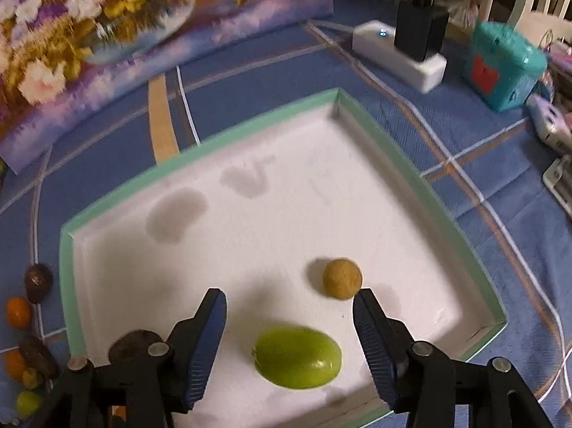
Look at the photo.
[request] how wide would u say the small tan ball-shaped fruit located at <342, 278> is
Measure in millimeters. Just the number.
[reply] 25
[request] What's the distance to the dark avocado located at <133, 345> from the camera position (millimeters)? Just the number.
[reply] 152
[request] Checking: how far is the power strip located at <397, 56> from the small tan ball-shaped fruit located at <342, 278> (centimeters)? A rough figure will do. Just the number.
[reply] 25
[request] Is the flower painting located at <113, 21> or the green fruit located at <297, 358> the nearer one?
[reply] green fruit
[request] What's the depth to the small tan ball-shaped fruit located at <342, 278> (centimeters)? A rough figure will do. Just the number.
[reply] 17
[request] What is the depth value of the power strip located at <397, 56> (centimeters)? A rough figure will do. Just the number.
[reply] 25
